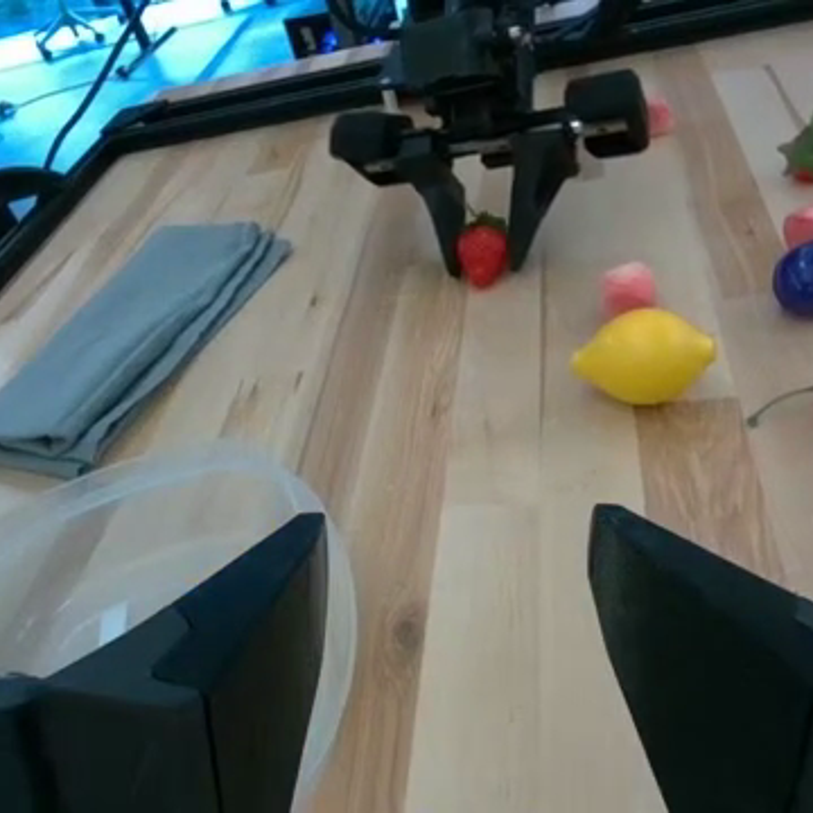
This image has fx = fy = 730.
The side of the image the yellow lemon must move toward to reach the red strawberry near [482, 249] is the left.
Carrying the container near [80, 563] to the yellow lemon means a horizontal move to the right in the frame.
The yellow lemon is the target; the vertical direction the container near [80, 563] needs to travel in the image is up.
